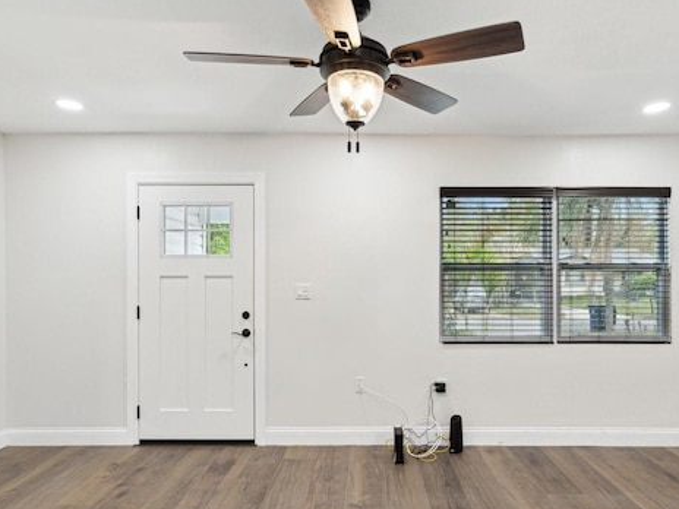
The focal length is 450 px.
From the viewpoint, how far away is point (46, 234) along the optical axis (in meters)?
3.69

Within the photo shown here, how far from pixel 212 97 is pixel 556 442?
3520 mm

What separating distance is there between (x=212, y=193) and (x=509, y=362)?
2.70m

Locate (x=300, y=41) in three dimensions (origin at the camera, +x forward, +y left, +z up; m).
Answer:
(2.27, 0.18, 1.02)

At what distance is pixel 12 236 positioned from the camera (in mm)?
3703

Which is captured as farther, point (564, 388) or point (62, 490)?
point (564, 388)

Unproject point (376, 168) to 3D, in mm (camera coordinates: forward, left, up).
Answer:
(3602, -305, 664)

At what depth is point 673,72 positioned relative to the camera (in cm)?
246

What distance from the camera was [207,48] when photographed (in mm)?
2371

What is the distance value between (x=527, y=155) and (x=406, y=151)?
0.96 metres

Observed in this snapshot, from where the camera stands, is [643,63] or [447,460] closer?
[643,63]

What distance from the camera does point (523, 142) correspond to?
141 inches

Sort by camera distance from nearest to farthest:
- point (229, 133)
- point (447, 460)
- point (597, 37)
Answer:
point (597, 37), point (447, 460), point (229, 133)

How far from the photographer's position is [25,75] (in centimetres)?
272

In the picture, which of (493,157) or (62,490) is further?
(493,157)

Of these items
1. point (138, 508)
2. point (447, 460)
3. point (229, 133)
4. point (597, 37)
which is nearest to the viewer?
point (597, 37)

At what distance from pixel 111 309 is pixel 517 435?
334cm

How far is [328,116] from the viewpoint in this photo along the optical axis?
10.6 ft

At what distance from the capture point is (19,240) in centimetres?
370

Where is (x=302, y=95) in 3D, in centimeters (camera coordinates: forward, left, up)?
(290, 22, 97)

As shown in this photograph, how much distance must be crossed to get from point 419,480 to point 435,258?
1.63 metres

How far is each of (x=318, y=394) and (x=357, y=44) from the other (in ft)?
8.59

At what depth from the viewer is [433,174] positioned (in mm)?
3579
